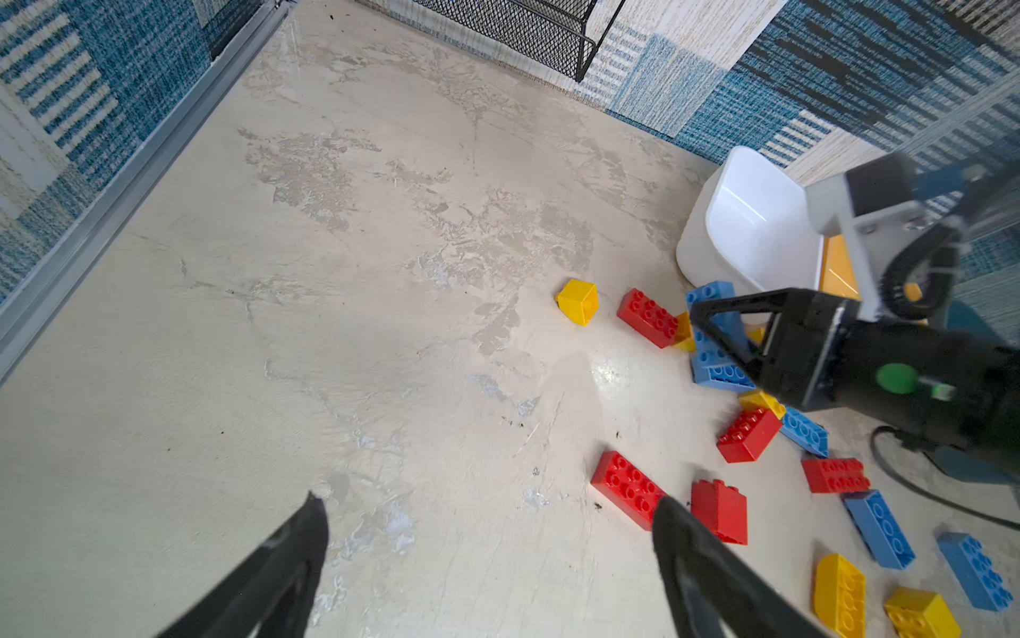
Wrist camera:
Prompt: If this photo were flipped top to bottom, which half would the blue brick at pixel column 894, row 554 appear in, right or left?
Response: Right.

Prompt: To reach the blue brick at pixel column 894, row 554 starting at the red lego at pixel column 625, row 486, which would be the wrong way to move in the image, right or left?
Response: Left.

